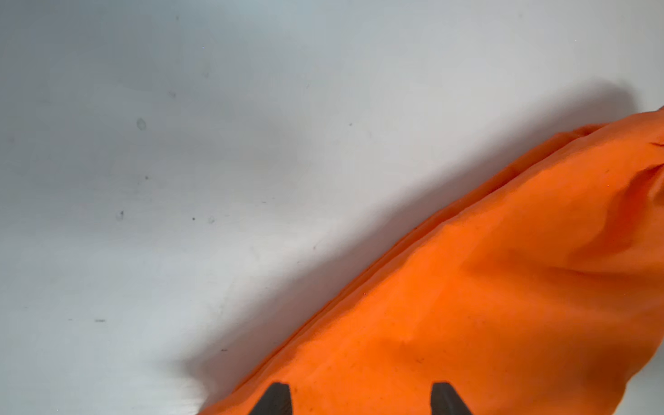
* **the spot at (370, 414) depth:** 204 mm
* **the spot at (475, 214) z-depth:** 206 mm
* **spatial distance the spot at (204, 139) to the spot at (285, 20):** 91 mm
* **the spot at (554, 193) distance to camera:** 242 mm
